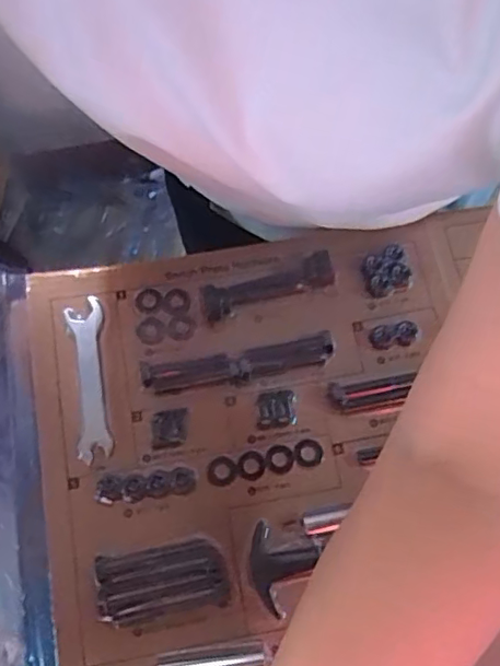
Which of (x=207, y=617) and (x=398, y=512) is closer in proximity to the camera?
(x=398, y=512)

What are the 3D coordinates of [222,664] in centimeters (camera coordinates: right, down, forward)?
(-1.7, 20.4, 37.0)

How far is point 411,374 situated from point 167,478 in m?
0.188

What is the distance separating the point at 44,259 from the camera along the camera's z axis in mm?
1659

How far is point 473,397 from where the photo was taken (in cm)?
25.2

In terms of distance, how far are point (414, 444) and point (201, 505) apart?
7.26 inches

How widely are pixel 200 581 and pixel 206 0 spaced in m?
0.316

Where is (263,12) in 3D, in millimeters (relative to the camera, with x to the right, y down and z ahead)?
(5, -128, 257)

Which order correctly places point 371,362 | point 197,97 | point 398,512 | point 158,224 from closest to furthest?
1. point 398,512
2. point 197,97
3. point 371,362
4. point 158,224

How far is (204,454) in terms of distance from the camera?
0.424 m

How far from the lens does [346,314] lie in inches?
18.30

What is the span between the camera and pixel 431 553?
253mm

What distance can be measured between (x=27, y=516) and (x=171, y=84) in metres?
0.283

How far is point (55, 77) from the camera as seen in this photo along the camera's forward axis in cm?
31.7

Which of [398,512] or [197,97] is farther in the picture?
[197,97]

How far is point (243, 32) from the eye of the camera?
10.49 inches

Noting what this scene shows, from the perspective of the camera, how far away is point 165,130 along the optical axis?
329 mm

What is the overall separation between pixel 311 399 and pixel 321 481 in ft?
0.195

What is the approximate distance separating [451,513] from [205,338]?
0.816 feet

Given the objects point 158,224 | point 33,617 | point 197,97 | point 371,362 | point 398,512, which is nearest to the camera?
point 398,512

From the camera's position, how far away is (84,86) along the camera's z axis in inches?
12.40

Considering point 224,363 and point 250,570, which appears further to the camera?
point 224,363

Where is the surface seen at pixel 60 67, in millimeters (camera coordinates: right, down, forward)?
(-91, -127, 306)
